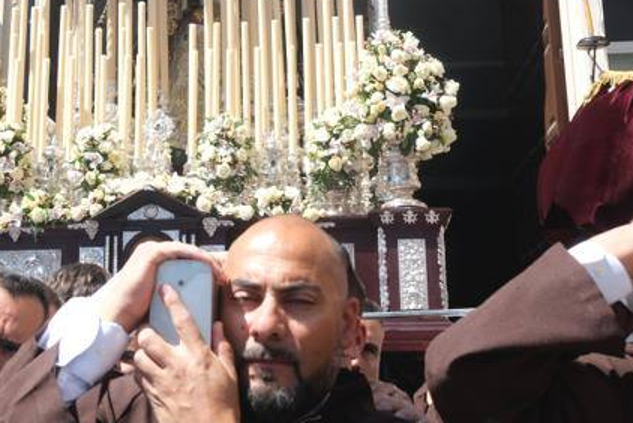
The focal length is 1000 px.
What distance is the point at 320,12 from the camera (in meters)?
7.54

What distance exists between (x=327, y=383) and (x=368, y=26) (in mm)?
5908

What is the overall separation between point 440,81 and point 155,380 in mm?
5042

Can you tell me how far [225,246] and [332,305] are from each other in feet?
13.4

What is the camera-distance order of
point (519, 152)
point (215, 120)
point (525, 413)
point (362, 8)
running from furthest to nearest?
point (519, 152) > point (362, 8) > point (215, 120) > point (525, 413)

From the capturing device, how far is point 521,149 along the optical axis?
35.7 feet

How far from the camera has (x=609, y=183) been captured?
8033 mm

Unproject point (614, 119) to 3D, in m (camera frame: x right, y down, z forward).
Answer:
(2.31, -0.74, 8.09)

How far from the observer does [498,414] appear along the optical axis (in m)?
1.70

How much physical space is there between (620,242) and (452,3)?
1263cm

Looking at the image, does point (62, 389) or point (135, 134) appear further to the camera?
point (135, 134)

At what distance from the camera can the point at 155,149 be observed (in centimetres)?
698

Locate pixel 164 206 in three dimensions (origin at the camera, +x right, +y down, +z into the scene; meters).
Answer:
(-0.93, -0.03, 6.06)

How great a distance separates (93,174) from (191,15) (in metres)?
2.23

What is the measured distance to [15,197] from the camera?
6349 mm

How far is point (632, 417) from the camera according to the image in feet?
6.03

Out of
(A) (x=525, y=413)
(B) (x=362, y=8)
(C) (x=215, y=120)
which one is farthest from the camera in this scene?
(B) (x=362, y=8)

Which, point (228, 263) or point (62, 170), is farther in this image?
point (62, 170)

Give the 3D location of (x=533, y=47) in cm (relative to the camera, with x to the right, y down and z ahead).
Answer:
(211, -162, 999)

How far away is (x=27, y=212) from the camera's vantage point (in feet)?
19.7

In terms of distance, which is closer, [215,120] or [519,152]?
[215,120]

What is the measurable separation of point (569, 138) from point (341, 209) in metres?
2.75

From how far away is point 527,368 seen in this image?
170 centimetres
